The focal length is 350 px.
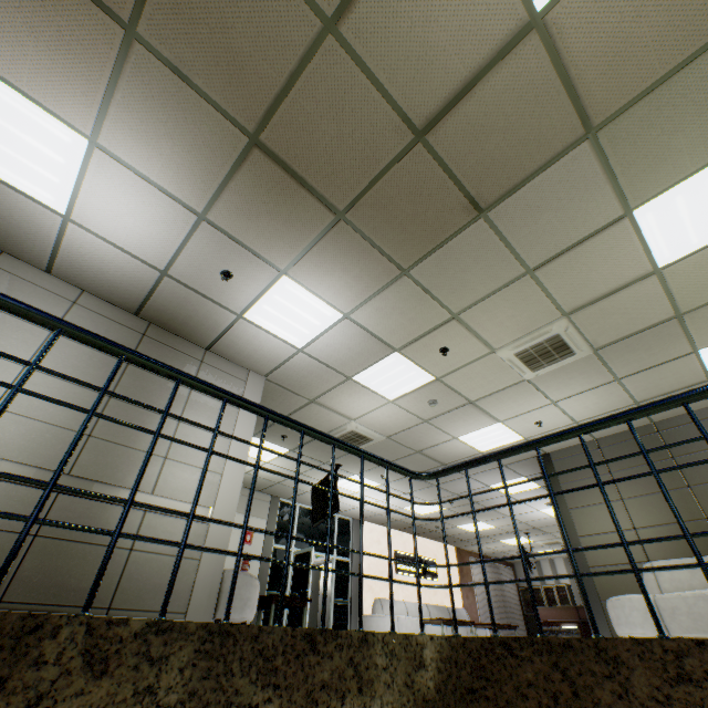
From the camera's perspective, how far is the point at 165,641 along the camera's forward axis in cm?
105

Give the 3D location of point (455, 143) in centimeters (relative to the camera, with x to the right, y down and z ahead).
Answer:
(87, -180, 303)

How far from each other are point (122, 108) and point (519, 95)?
10.4 feet

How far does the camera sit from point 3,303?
1.35m

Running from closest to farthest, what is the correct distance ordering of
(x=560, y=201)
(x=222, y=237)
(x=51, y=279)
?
(x=560, y=201) → (x=222, y=237) → (x=51, y=279)

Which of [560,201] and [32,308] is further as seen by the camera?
[560,201]

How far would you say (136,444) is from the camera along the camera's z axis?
13.4ft

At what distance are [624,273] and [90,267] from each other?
6.17m

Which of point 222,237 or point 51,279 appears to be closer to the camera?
point 222,237

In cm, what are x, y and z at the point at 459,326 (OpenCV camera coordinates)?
(142, -37, 477)

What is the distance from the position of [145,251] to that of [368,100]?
2840 mm

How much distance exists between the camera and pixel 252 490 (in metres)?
1.72

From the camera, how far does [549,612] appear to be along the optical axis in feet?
44.0

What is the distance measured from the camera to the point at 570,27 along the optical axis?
8.03ft

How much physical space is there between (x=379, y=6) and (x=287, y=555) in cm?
342

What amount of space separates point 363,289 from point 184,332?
2.64m

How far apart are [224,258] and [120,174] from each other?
3.81ft

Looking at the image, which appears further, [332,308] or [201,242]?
[332,308]

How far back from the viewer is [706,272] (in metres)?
4.00

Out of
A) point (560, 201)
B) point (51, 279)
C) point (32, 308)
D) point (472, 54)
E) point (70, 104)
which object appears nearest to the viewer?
point (32, 308)

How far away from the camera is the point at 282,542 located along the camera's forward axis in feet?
33.2

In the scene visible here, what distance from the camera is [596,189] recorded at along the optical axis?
3309 millimetres

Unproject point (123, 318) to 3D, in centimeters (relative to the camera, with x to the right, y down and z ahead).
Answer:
(-302, -47, 463)
